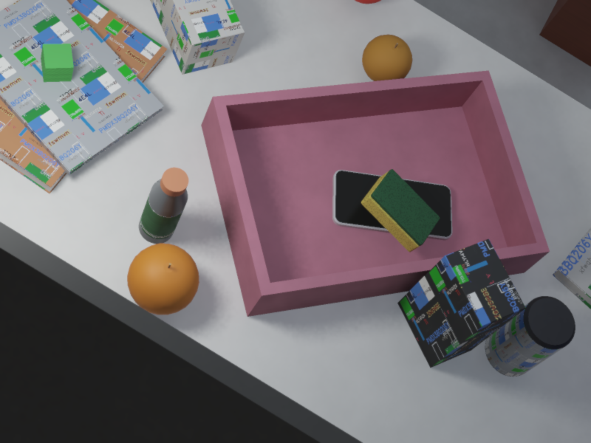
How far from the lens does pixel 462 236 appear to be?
1562 millimetres

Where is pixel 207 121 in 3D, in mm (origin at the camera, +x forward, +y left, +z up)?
(1499, 109, 125)

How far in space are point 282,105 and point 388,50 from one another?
175 mm

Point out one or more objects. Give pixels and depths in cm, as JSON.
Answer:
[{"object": "sponge", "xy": [400, 210], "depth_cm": 149.3}, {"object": "cube", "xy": [57, 63], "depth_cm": 144.2}]

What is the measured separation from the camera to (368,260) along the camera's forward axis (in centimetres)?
151.3

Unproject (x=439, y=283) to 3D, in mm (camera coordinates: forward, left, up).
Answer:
(1392, -166, -72)

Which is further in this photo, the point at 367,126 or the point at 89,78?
the point at 367,126

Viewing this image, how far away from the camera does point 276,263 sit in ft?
4.852

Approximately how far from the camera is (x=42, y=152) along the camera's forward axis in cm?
143.9

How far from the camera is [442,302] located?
1400 mm

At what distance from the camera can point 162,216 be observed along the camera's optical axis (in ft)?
4.523

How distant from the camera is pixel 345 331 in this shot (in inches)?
57.86

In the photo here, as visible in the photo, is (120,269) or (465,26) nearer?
(120,269)

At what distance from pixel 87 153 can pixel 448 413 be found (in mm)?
538

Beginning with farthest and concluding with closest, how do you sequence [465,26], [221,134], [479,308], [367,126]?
[465,26] → [367,126] → [221,134] → [479,308]

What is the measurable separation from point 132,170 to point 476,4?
1.596 metres

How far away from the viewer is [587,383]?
1.528m

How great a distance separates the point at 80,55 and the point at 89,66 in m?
0.020
